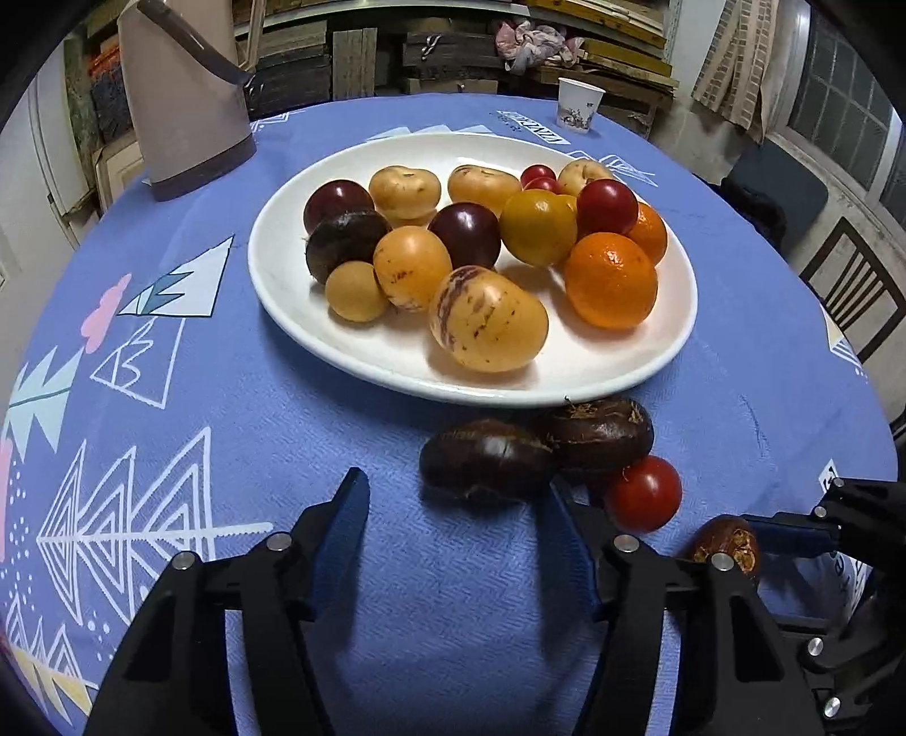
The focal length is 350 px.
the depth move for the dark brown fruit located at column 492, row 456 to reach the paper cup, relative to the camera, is farther
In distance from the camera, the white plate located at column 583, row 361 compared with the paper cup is closer.
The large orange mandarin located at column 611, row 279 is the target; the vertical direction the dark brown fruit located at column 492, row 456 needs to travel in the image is up.
